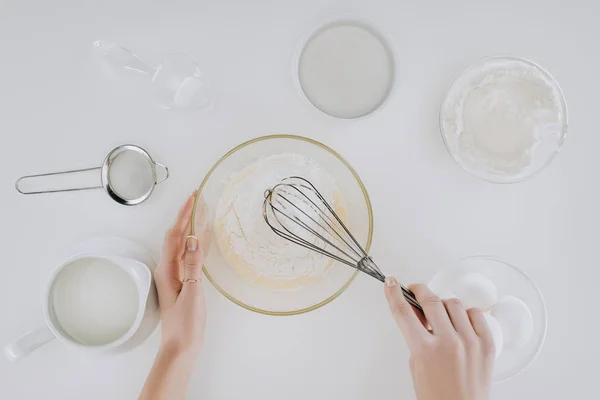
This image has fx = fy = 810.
estimated 3D distance, the surface at column 479, row 80 to the metal balloon whisk @ column 317, row 226	0.248 m
camera range to the white egg @ column 514, row 320	0.876 m
measured depth of the metal balloon whisk @ column 317, row 226	0.896 m
the white ceramic pitcher @ column 114, row 346 depth from viewpoint	0.851 m
viewer distance to the surface at column 479, row 80	0.919 m
the glass mixing bowl @ column 332, row 275 depth	0.887 m
the surface at column 111, row 243 z-depth	0.897 m
